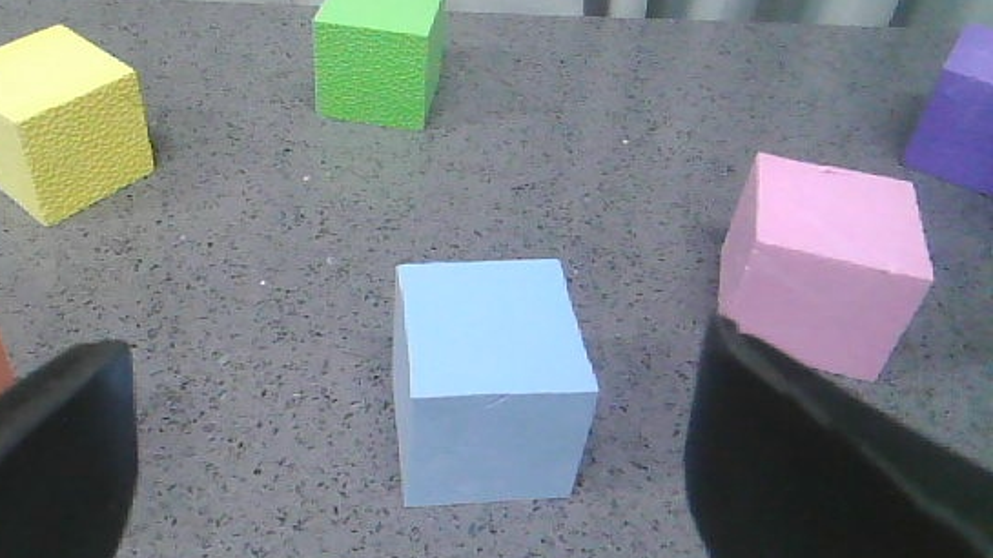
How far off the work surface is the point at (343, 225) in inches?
0.0in

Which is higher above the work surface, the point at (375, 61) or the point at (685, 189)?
the point at (375, 61)

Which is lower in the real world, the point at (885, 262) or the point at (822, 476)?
the point at (885, 262)

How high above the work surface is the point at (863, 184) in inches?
2.4in

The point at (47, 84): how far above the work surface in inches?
2.4in

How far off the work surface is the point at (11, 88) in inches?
2.4in

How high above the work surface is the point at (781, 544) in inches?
8.1in

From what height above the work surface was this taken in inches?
11.3in

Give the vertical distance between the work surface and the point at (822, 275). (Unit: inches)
2.0in

